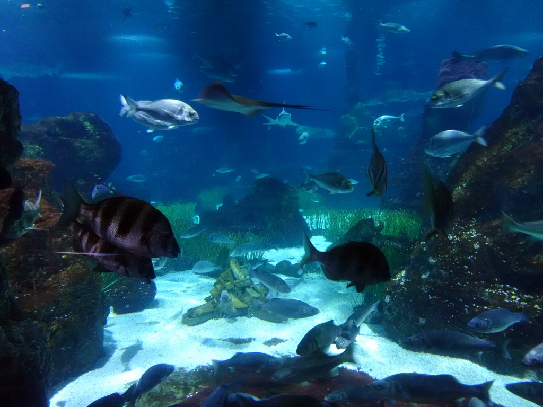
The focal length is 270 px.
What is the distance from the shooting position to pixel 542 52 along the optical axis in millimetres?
35625

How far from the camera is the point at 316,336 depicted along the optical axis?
3.39 m

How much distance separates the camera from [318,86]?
2211 inches

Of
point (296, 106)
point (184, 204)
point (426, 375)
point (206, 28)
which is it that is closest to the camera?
point (296, 106)

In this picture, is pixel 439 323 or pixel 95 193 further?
pixel 95 193

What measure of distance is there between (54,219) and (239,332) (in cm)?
353

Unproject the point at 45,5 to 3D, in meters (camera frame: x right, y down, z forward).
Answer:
(-15.67, -13.72, 19.02)

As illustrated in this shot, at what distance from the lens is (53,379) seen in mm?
3551

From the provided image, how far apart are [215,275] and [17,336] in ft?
18.2

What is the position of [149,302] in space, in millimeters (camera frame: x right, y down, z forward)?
(-2782, 2251, 6246)

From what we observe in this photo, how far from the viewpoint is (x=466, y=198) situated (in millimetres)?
4895

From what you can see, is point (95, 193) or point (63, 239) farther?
point (95, 193)

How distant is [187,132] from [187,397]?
32.3 metres

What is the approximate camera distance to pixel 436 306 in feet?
14.6

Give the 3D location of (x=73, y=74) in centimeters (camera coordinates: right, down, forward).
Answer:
(-2812, -1838, 3906)

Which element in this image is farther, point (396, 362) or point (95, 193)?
point (95, 193)

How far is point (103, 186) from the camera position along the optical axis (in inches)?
285

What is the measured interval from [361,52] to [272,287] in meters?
37.2

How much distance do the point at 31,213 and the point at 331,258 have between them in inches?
122

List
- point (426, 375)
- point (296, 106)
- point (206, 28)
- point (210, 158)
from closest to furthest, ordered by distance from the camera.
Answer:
point (296, 106) → point (426, 375) → point (206, 28) → point (210, 158)

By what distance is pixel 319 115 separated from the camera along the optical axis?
196ft

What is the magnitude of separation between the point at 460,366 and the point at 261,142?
2564 cm

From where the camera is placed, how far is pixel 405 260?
5281 millimetres
